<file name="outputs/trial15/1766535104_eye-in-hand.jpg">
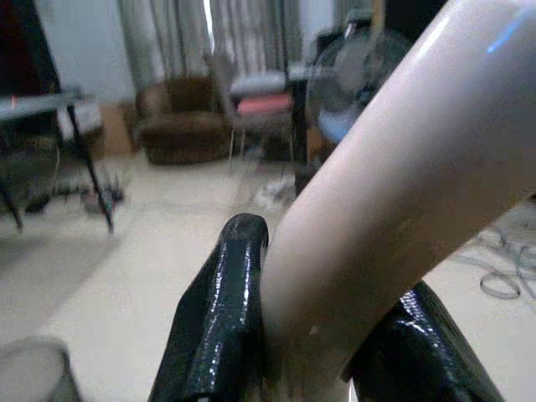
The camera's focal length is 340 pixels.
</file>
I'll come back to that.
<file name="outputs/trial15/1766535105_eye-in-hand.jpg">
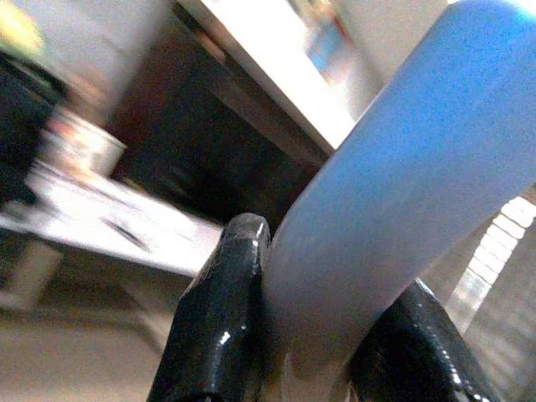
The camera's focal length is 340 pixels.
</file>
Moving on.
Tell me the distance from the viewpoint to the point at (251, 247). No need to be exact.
3 inches.
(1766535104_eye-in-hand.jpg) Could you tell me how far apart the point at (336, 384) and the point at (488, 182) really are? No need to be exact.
2 inches.
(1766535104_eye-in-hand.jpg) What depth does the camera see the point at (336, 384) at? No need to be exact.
3 inches.
